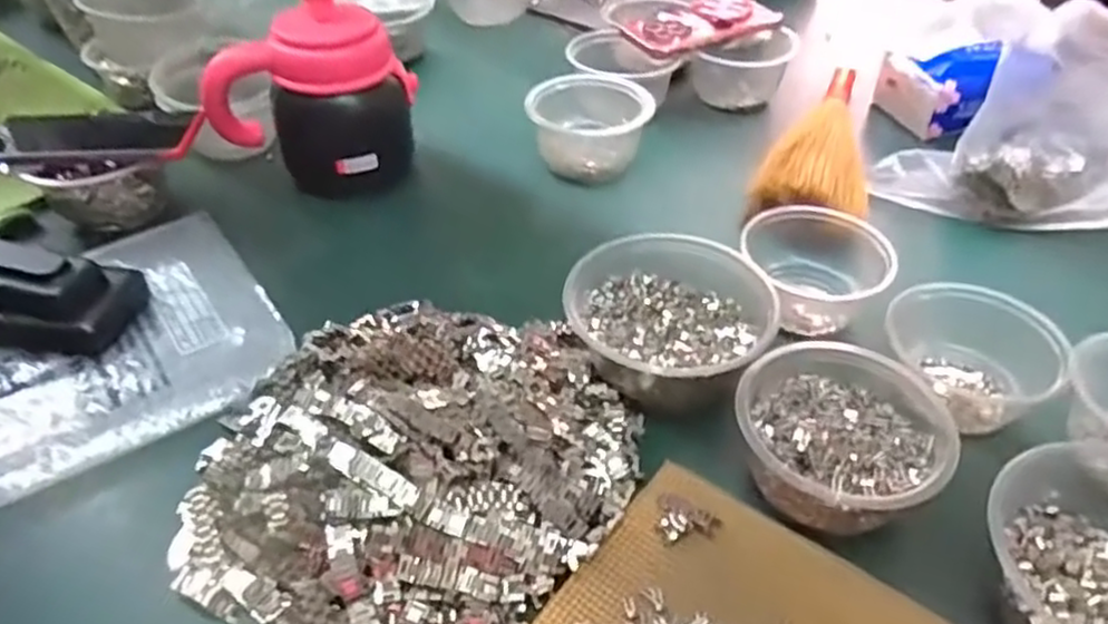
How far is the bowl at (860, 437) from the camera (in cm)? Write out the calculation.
Edge pixels: (738, 429), (958, 430)
True span: about 12.7 cm
Span in pixels = sqrt((958 - 738)^2 + (430 - 429)^2) = 220 px
Focal length: about 770 px
Depth = focal length * true span / span in pixels = 770 * 12.7 / 220 = 44.5 cm
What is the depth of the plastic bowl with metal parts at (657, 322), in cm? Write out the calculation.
Edge pixels: (565, 316), (779, 316)
True span: about 14.6 cm
Span in pixels = 779 - 565 = 214 px
Depth = focal length * true span / span in pixels = 770 * 14.6 / 214 = 52.5 cm
